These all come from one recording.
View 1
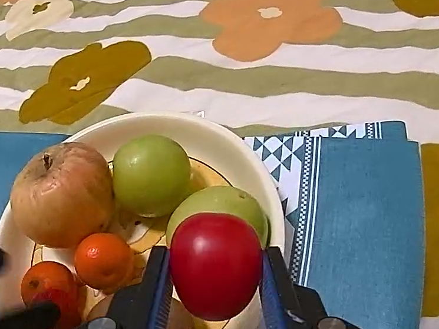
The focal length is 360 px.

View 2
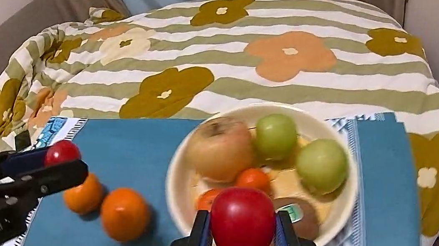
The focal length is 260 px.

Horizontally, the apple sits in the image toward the right.
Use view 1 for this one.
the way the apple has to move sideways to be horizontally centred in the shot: right.
